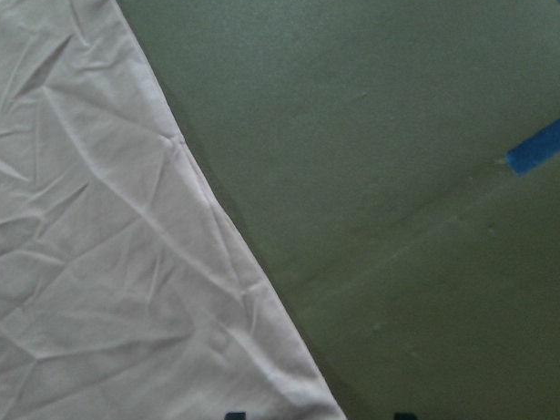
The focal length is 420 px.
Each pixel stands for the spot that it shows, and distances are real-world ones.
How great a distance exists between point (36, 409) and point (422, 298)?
6.45 inches

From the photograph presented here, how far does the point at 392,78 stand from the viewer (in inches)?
6.67

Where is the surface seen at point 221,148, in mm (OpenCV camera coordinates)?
(-25, -26, 180)

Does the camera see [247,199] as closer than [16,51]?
Yes

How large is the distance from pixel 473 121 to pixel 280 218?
0.084 m

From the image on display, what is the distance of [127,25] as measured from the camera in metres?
0.199

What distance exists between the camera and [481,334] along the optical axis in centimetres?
14.9

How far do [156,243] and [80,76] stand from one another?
9.0 cm

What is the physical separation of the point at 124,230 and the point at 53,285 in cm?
4.0

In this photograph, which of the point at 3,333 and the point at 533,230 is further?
the point at 3,333

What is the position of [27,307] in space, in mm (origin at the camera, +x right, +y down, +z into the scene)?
(-110, 43, 185)

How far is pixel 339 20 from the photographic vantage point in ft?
0.584

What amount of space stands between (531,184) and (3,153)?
0.753ft

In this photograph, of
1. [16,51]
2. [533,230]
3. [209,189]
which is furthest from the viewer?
[16,51]

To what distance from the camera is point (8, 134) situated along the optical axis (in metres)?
0.202

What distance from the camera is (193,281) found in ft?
0.566

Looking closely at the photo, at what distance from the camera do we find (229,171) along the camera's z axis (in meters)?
0.178

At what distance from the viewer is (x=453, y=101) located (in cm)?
16.3

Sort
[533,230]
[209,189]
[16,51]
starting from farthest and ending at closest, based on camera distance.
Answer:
1. [16,51]
2. [209,189]
3. [533,230]

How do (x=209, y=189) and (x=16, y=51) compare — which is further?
(x=16, y=51)

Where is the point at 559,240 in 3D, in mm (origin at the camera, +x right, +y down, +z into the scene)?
(99, 11, 148)

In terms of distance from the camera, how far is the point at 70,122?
0.643 ft

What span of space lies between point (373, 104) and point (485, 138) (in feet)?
0.146
